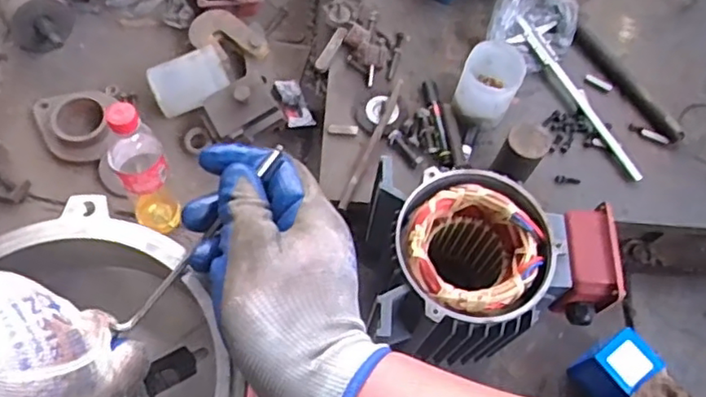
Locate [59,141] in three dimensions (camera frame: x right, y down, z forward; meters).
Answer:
(-0.424, -0.083, 0.906)

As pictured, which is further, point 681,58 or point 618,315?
point 681,58

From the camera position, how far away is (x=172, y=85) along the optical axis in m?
0.895

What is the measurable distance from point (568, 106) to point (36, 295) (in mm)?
757

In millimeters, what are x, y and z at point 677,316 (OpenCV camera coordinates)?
(439, 160, 839)

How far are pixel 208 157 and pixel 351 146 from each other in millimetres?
477

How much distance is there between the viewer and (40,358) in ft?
0.969

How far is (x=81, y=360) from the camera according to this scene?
1.025ft

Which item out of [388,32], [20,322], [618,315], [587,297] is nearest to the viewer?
[20,322]

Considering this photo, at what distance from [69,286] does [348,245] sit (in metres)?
0.196

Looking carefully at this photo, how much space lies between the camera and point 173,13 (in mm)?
1004

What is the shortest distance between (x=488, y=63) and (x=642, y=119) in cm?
24.5

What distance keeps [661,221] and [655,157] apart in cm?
10.0

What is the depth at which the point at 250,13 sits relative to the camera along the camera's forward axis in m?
1.038

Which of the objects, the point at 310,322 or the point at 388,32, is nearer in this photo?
the point at 310,322

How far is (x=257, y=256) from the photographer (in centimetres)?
31.5

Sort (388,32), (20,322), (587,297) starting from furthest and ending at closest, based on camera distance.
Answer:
1. (388,32)
2. (587,297)
3. (20,322)

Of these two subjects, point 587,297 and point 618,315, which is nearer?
point 587,297

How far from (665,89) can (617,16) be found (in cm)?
13.8

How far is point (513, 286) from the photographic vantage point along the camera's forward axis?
61.9 centimetres

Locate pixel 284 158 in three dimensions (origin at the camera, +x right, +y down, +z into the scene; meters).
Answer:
(-0.040, -0.024, 0.369)

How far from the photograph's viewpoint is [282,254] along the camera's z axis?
314 mm

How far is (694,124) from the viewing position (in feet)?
2.871
